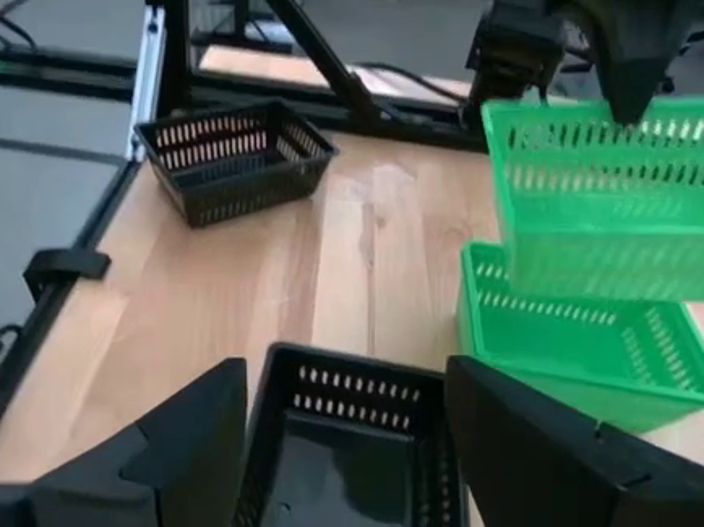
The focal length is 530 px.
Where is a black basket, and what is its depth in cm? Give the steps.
Location: (239, 159)
Edges: (160, 178), (322, 137)
Span in the image = sqrt((322 - 160)**2 + (178 - 137)**2) = 167 px
True span ~ 15.2 cm
Depth = focal length * true span / span in the image = 530 * 15.2 / 167 = 48.2 cm
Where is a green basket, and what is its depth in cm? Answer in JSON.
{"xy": [654, 209], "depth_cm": 30.0}
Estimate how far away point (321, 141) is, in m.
0.48
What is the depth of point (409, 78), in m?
0.68
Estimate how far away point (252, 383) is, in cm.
35.0
